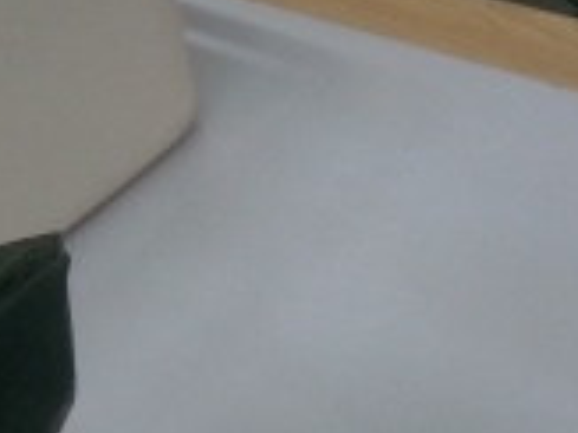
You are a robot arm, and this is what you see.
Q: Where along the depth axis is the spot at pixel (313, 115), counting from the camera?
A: 39.3 centimetres
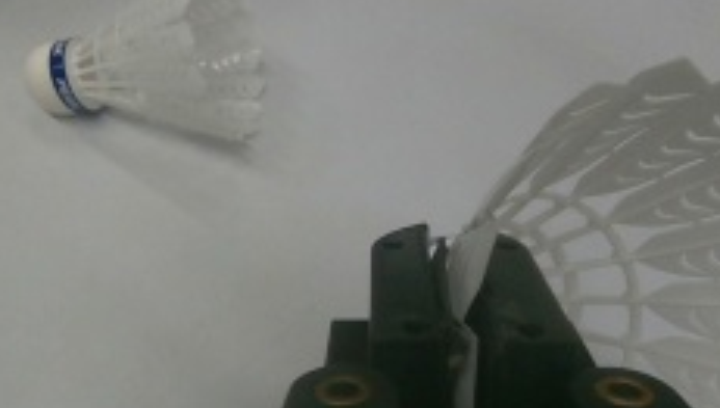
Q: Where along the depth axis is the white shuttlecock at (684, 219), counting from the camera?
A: 14.8 centimetres
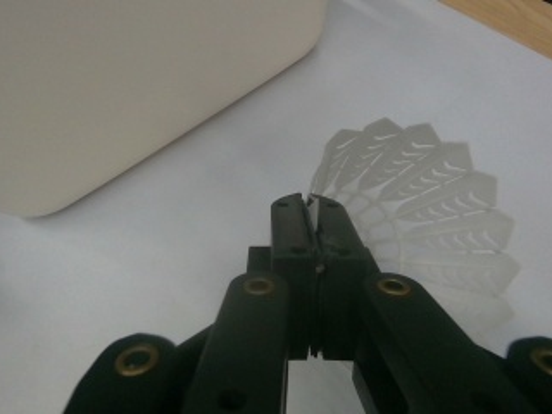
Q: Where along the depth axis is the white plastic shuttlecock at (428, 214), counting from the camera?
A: 16.0 centimetres
